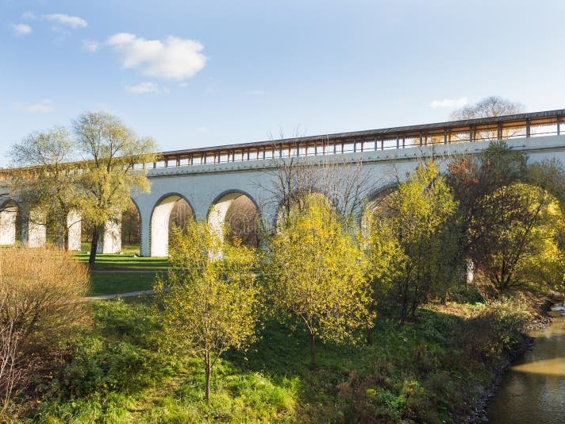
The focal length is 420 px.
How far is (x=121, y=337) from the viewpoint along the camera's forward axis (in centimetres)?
1124

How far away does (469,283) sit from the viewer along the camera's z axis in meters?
22.6

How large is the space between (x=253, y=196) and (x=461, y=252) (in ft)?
50.4

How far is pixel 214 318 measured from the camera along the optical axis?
9.28m

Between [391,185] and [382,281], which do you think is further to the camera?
[391,185]

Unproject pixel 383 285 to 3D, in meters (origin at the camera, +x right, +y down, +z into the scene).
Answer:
(3.40, 2.47, 14.22)

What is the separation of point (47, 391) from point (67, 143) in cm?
1803

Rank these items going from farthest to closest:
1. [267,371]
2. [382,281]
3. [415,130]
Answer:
[415,130] → [382,281] → [267,371]

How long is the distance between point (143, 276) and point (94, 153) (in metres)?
7.77

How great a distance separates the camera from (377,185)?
25.3 m

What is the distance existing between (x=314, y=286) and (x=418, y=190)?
6.03m

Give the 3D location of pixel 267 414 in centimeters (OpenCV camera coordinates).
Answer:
(-34, 453, 946)

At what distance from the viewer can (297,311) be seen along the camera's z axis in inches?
460

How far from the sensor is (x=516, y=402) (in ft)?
39.0

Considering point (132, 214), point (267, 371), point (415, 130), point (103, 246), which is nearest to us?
point (267, 371)

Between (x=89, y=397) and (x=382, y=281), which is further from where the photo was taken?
(x=382, y=281)

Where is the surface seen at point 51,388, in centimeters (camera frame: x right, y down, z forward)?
(-466, 356, 856)

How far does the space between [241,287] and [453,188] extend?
1341cm

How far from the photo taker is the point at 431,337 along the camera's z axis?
15.2 metres

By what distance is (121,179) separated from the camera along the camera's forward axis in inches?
912

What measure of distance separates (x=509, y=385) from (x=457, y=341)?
227 cm

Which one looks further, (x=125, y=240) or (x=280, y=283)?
(x=125, y=240)

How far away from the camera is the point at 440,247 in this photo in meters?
15.6
